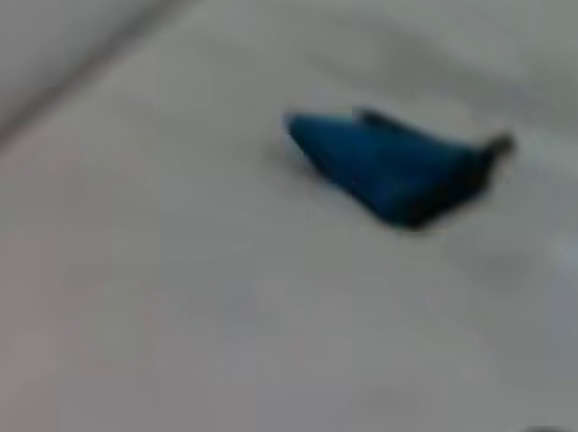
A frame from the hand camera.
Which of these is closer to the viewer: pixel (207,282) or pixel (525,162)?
pixel (207,282)
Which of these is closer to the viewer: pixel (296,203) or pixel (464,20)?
pixel (296,203)
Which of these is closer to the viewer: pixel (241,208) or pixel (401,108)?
pixel (241,208)
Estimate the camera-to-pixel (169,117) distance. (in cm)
59.7
